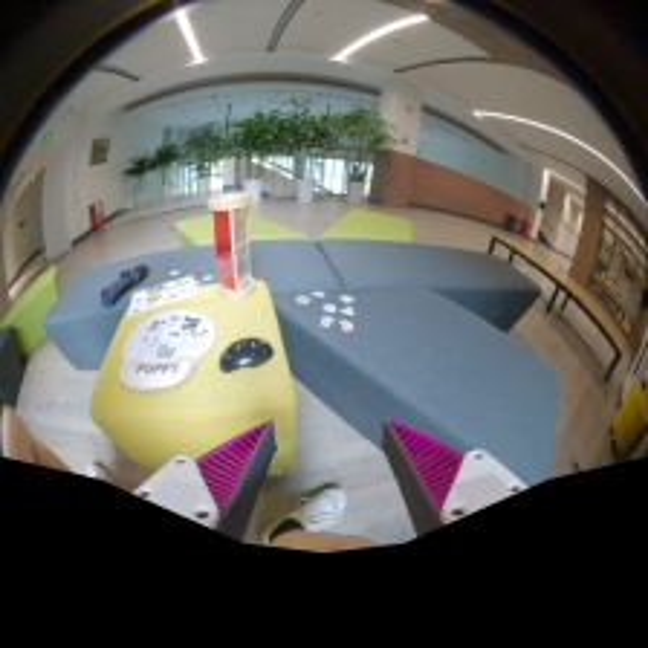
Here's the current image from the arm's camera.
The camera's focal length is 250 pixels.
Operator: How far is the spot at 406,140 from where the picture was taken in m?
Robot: 3.70
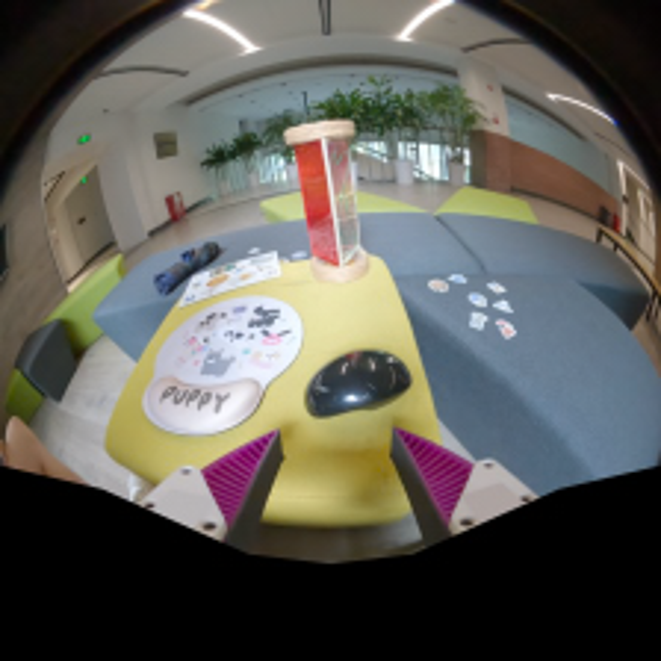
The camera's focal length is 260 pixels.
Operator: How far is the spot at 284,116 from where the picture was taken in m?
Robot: 4.25
